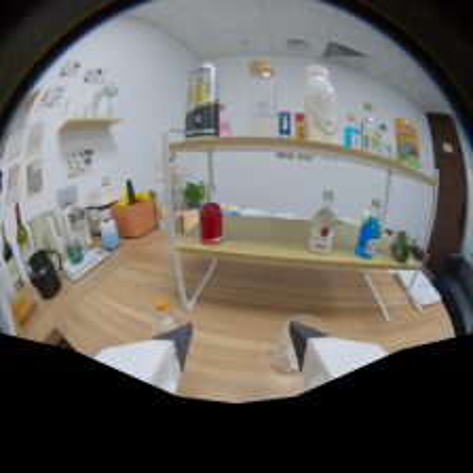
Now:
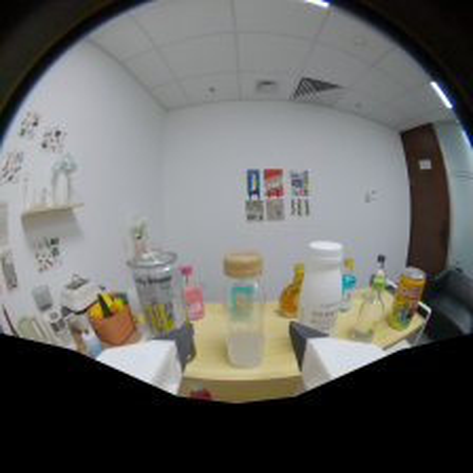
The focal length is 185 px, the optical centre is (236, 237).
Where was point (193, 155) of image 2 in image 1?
[226, 95]
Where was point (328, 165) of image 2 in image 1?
[357, 119]
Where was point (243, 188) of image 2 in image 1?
[275, 127]
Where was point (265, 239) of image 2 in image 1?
[292, 177]
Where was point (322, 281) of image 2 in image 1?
[314, 79]
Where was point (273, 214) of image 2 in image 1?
[302, 154]
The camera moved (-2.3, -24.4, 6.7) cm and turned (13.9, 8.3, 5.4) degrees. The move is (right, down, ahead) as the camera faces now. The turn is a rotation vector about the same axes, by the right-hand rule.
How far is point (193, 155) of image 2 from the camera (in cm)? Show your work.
Match in image 1: (226, 95)
Lens distortion: too large to triangulate
Depth by eye ≈ 190.2 cm
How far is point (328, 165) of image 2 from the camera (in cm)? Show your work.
Match in image 1: (357, 119)
Lens distortion: too large to triangulate
Depth by eye ≈ 184.7 cm
